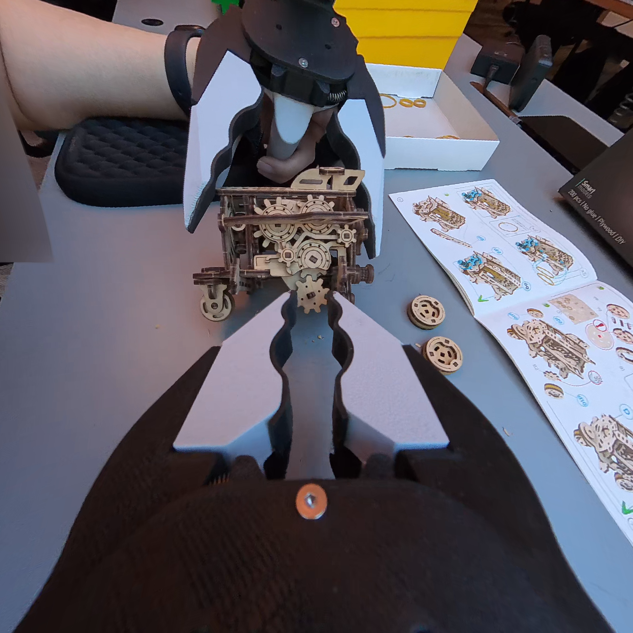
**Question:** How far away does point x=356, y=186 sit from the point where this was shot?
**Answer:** Roughly 15.7 centimeters from the viewpoint.

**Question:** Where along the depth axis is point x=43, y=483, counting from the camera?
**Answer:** Roughly 13.5 centimeters from the viewpoint.

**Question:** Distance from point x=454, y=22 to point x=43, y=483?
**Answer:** About 65.0 centimeters.

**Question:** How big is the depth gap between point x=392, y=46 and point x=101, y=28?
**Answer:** 14.6 centimeters farther.

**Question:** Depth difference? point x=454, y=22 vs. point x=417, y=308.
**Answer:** by 17.6 centimeters

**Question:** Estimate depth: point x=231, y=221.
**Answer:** 13.9 centimeters, roughly.

